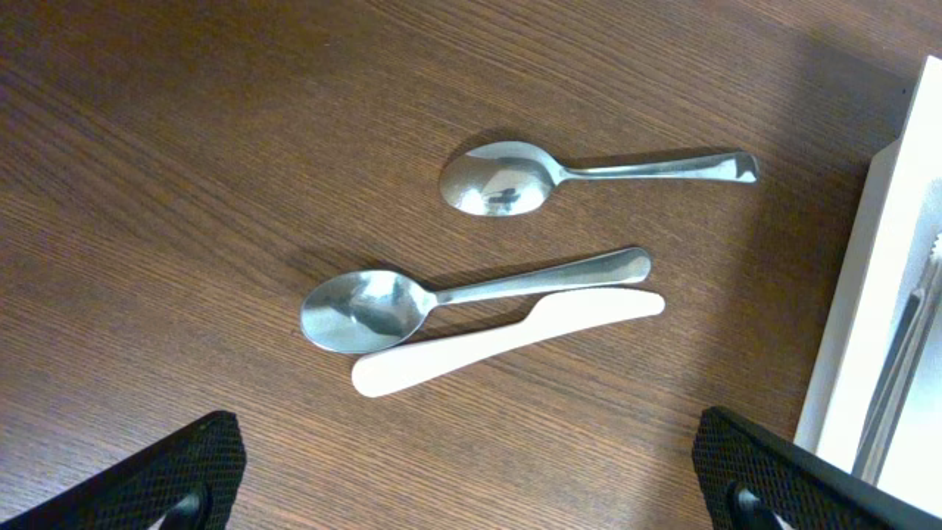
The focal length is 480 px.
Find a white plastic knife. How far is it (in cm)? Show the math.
Position in the image: (501, 339)
Endpoints: (352, 379), (647, 291)
Size in the image = sqrt((647 - 352)**2 + (379 - 291)**2) = 308 px
Actual size ~ 16.9 cm
Distance from the camera = focal length * actual size / size in the image = 480 * 16.9 / 308 = 26.3 cm
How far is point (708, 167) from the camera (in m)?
0.28
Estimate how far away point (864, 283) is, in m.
0.23
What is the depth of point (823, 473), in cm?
6.6
